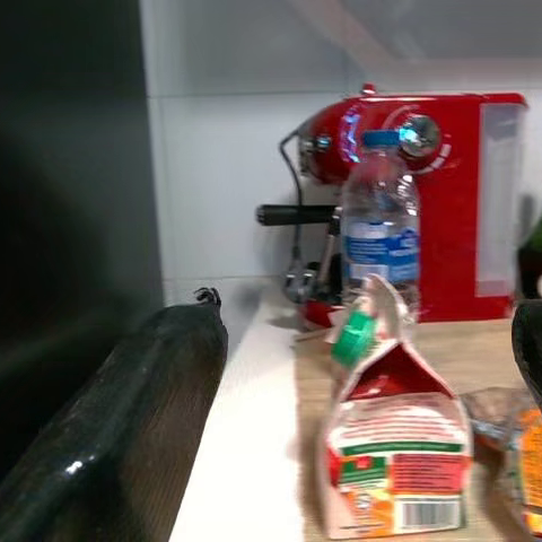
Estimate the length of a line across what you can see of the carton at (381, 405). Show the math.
True size ≈ 5.9 cm
Edges: (330, 411), (457, 398)
Size in pixels = sqrt((457 - 330)^2 + (411 - 398)^2) = 128 px
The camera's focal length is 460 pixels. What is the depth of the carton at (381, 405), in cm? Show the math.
Depth = focal length * true size / size in pixels = 460 * 5.9 / 128 = 21.2 cm
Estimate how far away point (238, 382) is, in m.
0.41
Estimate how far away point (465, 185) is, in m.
0.50
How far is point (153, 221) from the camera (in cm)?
64.6
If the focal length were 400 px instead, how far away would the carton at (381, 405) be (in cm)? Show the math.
Depth = focal length * true size / size in pixels = 400 * 5.9 / 128 = 18.4 cm
